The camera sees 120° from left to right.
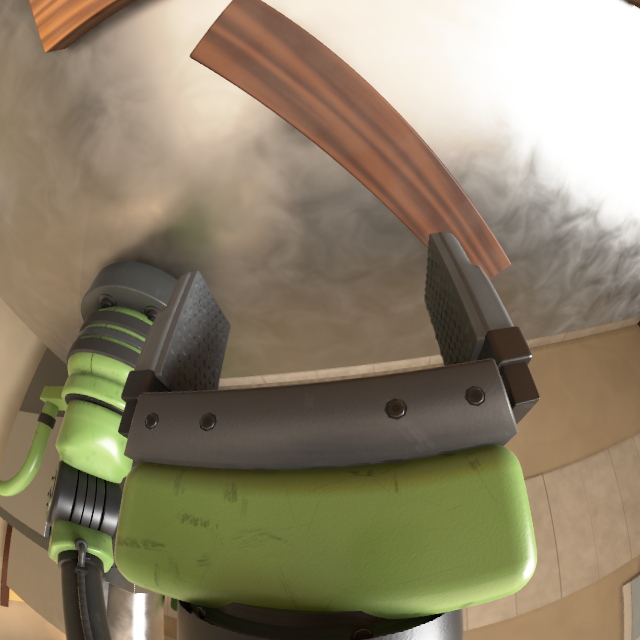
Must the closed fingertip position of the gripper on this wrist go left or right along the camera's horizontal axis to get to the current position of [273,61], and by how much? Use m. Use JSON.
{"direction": "left", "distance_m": 0.029}

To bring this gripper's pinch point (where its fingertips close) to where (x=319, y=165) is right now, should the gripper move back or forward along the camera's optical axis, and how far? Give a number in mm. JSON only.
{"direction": "forward", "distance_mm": 126}

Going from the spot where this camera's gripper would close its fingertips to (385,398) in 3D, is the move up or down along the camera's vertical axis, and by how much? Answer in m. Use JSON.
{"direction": "down", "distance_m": 0.032}

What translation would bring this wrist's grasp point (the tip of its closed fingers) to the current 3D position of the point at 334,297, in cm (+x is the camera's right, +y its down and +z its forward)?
(2.0, -1.3, 25.5)

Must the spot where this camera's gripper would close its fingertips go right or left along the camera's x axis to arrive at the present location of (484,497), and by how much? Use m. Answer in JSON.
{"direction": "right", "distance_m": 0.032}

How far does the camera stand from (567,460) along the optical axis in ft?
4.519

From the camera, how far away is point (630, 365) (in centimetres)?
159.7

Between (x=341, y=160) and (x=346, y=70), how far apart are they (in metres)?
0.069

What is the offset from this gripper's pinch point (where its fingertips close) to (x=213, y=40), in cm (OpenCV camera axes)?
(-6.8, -16.7, 0.2)

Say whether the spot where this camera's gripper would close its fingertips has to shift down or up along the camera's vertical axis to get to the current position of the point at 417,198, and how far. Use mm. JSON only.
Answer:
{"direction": "up", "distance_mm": 84}

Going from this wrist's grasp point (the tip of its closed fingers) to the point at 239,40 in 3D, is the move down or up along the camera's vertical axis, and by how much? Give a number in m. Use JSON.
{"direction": "up", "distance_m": 0.165}

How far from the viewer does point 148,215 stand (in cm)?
28.4

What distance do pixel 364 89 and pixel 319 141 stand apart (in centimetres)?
5.1

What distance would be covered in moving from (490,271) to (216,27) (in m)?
0.324

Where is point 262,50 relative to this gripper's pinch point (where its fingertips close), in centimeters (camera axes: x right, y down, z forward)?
(-3.6, -15.9, 1.1)

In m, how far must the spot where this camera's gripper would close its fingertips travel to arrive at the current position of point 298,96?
0.141

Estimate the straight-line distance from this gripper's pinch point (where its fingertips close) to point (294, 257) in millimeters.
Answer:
215

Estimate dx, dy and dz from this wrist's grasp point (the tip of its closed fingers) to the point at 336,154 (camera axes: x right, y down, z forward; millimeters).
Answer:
(14, -106, 72)

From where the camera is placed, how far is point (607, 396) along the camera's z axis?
1.532 meters

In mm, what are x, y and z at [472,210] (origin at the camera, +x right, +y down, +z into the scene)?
(133, -96, 234)
